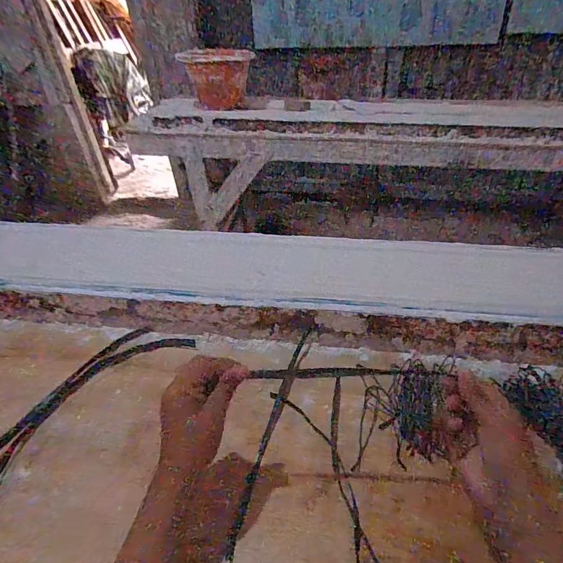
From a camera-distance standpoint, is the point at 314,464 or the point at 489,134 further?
the point at 489,134

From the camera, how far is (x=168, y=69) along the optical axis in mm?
2104

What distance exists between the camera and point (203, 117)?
55.71 inches

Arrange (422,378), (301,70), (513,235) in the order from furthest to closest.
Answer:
(301,70) → (513,235) → (422,378)

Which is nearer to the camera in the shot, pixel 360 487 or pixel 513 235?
pixel 360 487

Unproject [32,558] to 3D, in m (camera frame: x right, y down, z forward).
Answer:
(-0.229, 0.256, 0.360)

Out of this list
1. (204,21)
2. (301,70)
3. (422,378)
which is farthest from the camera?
(204,21)

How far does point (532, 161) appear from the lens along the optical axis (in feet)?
4.09

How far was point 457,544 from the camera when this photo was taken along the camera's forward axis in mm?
338

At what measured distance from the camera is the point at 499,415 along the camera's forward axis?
0.43 m

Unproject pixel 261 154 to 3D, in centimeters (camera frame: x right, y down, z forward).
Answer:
(-6.7, -45.1, 142.4)

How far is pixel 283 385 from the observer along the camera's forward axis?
0.50m

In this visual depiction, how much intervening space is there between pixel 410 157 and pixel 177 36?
140.6 cm

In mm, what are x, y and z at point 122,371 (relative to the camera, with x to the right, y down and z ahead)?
(-214, 124, 537)

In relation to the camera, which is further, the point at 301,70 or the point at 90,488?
the point at 301,70

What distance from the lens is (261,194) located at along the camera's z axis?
150.6cm

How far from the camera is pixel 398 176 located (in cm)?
137.8

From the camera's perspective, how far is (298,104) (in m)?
1.51

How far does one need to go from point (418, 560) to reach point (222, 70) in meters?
1.42

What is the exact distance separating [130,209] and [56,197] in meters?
0.43

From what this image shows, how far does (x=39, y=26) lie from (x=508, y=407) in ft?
8.97

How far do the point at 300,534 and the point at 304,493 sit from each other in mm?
38

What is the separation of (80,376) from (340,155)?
3.712 ft
